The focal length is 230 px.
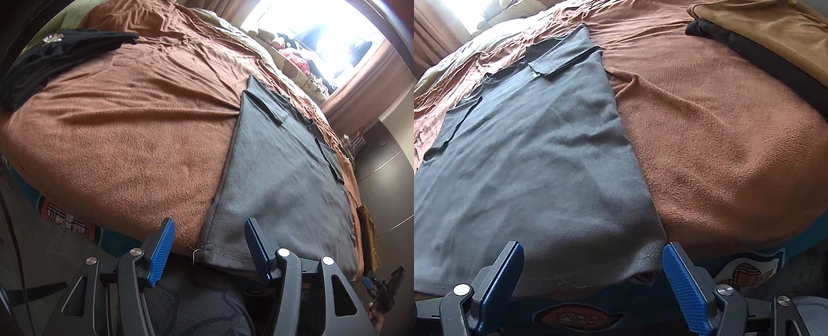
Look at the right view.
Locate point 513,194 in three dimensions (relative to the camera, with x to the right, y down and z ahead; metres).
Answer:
(-0.115, 0.027, 0.229)

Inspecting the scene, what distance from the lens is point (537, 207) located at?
8.07 inches

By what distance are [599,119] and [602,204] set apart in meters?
0.115

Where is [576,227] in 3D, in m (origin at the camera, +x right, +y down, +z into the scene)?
(-0.035, 0.047, 0.178)

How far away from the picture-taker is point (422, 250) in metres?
0.236

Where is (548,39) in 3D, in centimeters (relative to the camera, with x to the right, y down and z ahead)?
(-20.2, -39.0, 59.0)

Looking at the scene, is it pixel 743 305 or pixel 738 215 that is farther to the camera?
pixel 738 215

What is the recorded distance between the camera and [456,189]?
0.955ft

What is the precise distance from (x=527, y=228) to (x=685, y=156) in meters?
0.155

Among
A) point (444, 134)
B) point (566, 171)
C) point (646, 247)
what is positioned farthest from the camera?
point (444, 134)

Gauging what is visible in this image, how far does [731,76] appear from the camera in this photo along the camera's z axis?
0.806ft

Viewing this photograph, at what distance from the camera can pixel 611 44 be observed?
436 millimetres

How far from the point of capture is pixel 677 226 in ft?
0.555

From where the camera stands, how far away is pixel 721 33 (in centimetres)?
27.4

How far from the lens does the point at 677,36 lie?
36.7 cm

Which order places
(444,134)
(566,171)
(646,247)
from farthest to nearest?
(444,134) → (566,171) → (646,247)

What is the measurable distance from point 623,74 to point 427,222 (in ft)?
1.272

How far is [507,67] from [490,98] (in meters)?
0.145

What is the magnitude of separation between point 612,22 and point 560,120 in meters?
0.440

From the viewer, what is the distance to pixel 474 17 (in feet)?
4.659

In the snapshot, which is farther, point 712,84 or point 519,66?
point 519,66

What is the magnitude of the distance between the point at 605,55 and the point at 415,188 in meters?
0.511

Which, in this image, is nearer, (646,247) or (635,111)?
(646,247)
